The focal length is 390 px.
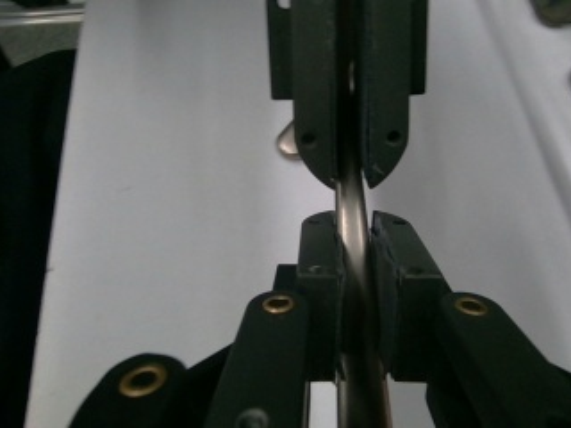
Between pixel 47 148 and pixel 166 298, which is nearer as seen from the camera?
pixel 166 298

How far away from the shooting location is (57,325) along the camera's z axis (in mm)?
160

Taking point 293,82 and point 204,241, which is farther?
point 204,241

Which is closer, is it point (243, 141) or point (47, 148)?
point (243, 141)

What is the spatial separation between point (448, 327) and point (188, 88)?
187 millimetres

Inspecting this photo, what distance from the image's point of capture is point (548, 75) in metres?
0.194

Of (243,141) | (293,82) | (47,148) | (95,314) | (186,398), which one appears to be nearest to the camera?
(186,398)

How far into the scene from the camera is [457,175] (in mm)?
175

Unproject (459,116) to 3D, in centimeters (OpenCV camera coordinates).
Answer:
(8.7, -4.8, 18.7)

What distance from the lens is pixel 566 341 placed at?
144 mm

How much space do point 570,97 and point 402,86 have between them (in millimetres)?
175

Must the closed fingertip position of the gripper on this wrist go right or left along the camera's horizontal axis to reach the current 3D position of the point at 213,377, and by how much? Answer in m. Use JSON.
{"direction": "left", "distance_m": 0.026}

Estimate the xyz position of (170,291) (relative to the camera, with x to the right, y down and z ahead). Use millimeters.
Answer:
(-47, 32, 163)

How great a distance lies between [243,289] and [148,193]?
64 millimetres

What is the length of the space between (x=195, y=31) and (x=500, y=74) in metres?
0.167

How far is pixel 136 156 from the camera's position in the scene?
18.9 centimetres

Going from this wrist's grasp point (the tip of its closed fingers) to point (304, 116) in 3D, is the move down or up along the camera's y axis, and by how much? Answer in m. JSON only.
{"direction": "up", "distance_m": 0.028}

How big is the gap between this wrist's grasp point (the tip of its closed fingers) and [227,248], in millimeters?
71

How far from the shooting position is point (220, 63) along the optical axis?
0.208 m

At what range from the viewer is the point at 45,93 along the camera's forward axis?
0.928 ft

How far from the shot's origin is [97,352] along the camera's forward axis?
0.155m

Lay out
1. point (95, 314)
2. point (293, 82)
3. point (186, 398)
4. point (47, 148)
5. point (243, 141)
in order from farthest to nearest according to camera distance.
point (47, 148) → point (243, 141) → point (95, 314) → point (293, 82) → point (186, 398)

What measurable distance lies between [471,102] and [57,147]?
0.258 m

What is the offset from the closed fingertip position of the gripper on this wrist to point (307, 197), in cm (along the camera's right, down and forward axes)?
(-0.7, -1.6, 6.4)

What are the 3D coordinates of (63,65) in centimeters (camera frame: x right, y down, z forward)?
(-16.2, -10.9, 29.4)

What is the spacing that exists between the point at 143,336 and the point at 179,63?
0.456 feet

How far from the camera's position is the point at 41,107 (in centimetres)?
27.8
